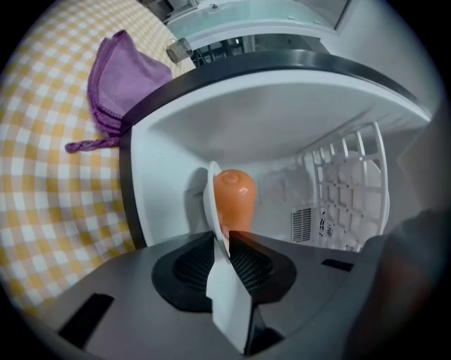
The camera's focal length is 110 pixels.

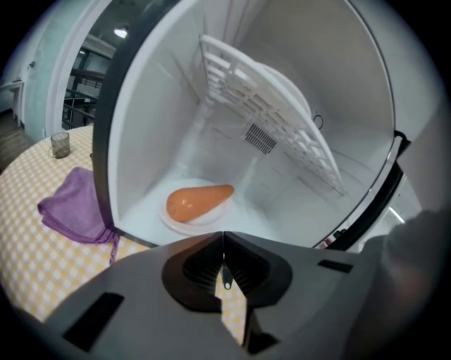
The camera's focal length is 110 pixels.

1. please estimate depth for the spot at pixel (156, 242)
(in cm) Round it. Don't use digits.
Eleven centimetres.
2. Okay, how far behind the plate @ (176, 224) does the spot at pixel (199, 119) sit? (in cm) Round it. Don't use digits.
Seven centimetres.
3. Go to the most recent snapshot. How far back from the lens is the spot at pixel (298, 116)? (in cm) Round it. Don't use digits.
Eight centimetres.
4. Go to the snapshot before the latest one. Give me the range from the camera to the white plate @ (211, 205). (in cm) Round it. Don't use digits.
Ten centimetres.
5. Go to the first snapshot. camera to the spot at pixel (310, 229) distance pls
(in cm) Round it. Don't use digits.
Eighteen centimetres.
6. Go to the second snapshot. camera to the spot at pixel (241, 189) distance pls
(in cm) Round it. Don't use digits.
Thirty-one centimetres.
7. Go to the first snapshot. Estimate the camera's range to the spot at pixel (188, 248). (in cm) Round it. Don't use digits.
Seven centimetres.
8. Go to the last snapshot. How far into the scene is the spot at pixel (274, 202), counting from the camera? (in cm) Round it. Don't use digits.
Thirty-two centimetres.
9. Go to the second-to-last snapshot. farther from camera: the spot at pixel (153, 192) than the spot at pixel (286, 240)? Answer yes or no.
No.
